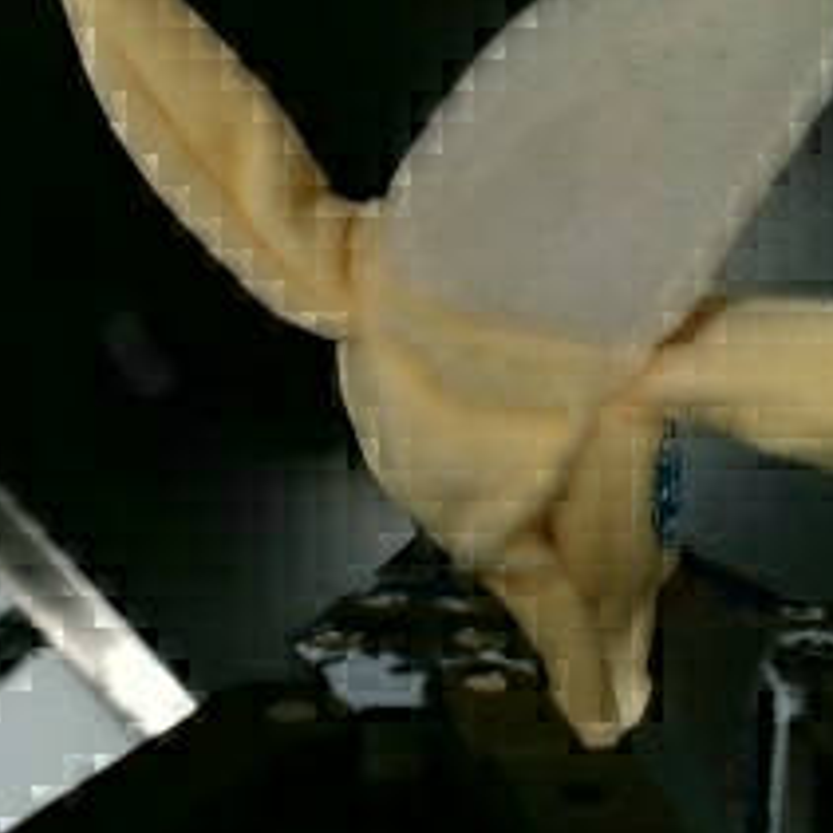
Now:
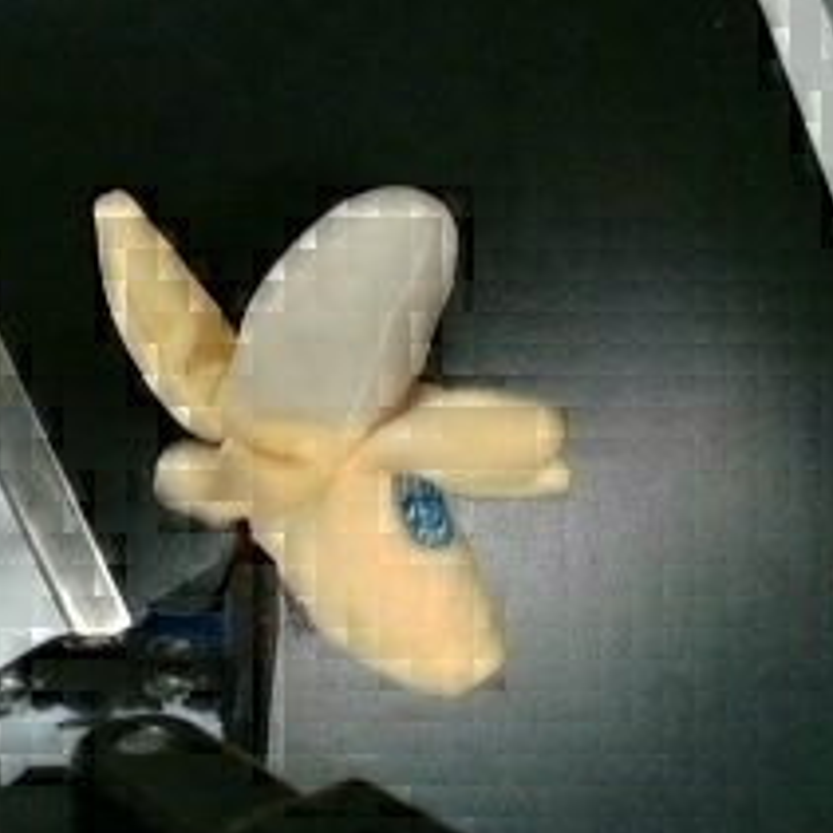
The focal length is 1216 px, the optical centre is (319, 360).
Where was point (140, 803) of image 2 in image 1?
on the gripper
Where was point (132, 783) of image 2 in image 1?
on the gripper
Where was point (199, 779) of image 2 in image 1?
on the gripper
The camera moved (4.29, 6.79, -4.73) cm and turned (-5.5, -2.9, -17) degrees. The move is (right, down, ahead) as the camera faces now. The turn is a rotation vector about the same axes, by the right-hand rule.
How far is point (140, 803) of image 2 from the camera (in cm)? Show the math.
Same point in image 1: it moves with the camera, so can't triangulate
Depth ≈ 9.3 cm
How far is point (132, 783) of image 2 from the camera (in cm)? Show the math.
Same point in image 1: it moves with the camera, so can't triangulate
Depth ≈ 9.5 cm
